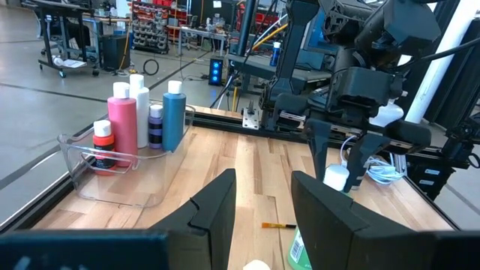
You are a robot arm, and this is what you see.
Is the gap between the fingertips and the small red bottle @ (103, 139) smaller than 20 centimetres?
no
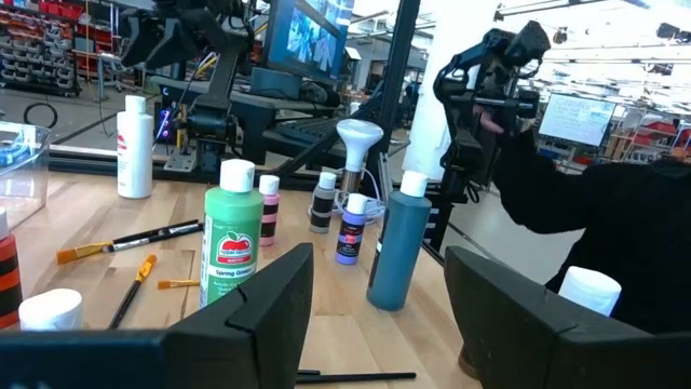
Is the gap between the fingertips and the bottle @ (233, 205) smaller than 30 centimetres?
yes
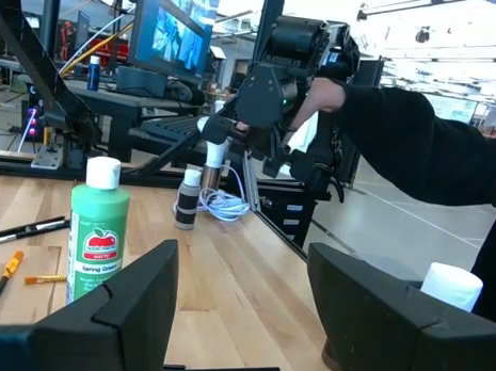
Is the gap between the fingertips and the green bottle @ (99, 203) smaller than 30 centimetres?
yes
